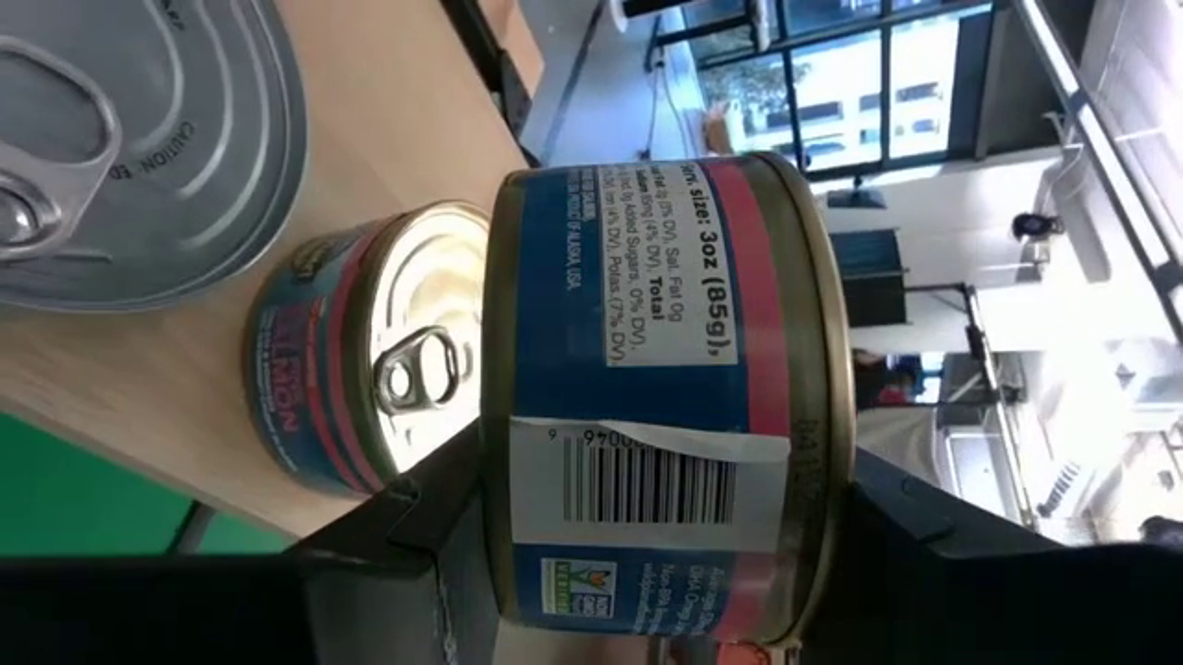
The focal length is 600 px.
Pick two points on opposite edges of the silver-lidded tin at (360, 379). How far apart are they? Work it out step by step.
Real span ≈ 6.7 cm
Edges: (355, 491), (369, 224)
Span in the image = √((369 - 355)² + (491 - 224)²) = 267 px
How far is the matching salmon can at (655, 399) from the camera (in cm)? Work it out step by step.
Real span ≈ 4.8 cm
Edges: (481, 399), (851, 399)
Span in the image = 851 - 481 = 370 px
Depth = focal length × real span / span in the image = 600 × 4.8 / 370 = 7.8 cm
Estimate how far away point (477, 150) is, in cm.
25.7
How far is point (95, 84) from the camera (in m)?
0.10
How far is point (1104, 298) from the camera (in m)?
3.44
